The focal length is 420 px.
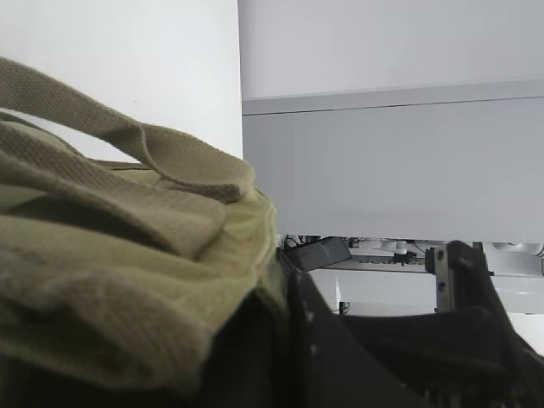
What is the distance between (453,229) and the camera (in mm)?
1005

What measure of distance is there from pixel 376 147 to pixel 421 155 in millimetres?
106

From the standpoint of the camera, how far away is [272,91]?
71.0cm

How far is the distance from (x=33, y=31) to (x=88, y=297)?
0.984ft

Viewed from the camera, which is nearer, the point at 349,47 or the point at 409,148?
the point at 349,47

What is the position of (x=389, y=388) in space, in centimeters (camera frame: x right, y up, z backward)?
(1.8, -2.9, -6.8)

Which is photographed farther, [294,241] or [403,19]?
[294,241]

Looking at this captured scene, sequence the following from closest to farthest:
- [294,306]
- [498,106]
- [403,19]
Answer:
[294,306], [403,19], [498,106]

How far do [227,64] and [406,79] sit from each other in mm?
276

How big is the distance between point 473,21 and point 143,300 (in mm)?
690

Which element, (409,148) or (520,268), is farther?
(520,268)

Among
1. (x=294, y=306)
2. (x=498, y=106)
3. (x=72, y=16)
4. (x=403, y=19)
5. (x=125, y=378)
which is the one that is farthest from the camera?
(x=498, y=106)

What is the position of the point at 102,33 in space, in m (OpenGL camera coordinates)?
(-0.148, 0.149, -0.368)

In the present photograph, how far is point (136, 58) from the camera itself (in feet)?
1.360

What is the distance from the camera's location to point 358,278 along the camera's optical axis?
1579mm

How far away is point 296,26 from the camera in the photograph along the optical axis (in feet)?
2.235

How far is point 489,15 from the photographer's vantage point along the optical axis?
24.02 inches

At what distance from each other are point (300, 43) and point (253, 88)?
105 millimetres

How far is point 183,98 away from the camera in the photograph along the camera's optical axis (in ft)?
1.654

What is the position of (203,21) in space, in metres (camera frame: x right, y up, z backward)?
(-0.090, 0.239, -0.554)

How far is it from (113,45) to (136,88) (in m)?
0.046

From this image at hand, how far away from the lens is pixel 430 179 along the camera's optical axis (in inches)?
39.38

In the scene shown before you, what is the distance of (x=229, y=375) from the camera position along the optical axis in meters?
0.071
